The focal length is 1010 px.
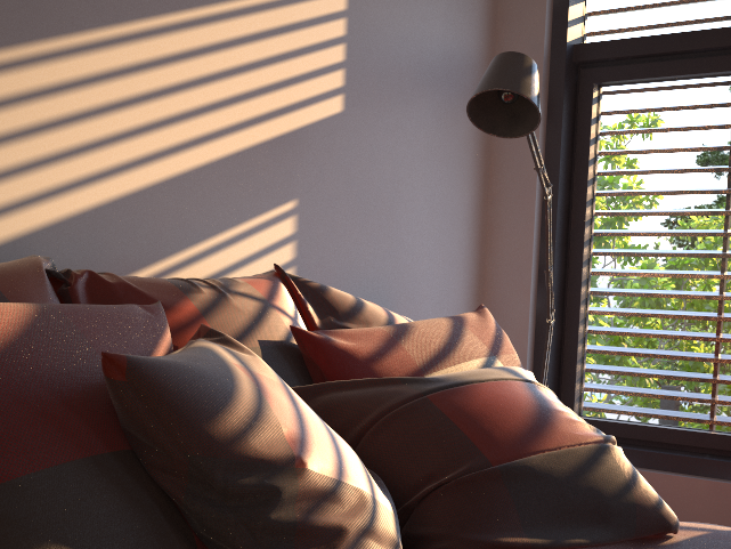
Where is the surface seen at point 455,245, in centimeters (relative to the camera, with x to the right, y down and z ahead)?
(31, -10, 353)

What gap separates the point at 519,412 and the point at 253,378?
56 centimetres

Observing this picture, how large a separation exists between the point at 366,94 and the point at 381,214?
14.1 inches

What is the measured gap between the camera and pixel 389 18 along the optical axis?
3168 mm

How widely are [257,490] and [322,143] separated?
1.62m

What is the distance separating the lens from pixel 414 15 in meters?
3.28

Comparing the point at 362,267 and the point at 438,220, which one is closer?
the point at 362,267

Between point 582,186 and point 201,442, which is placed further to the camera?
point 582,186

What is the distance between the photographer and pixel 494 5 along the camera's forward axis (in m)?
3.69

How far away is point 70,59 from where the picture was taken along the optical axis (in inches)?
87.1

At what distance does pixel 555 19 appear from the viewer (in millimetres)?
3633

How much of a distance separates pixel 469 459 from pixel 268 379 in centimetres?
39

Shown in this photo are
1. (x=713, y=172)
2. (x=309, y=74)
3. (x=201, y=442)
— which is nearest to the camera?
(x=201, y=442)

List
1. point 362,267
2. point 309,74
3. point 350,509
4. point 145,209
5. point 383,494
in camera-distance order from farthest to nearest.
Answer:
point 362,267
point 309,74
point 145,209
point 383,494
point 350,509

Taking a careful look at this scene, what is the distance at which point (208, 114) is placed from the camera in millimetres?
2547

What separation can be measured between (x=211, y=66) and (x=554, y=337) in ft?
5.49

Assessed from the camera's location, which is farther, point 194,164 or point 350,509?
point 194,164

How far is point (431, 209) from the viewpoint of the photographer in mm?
3396

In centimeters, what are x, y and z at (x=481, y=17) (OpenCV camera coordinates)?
(40, -88, 362)

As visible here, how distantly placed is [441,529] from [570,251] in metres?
2.09

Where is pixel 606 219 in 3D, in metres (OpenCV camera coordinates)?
(0.85, -0.19, 3.62)

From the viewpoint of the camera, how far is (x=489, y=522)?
1.72 m

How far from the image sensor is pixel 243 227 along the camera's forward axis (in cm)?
266
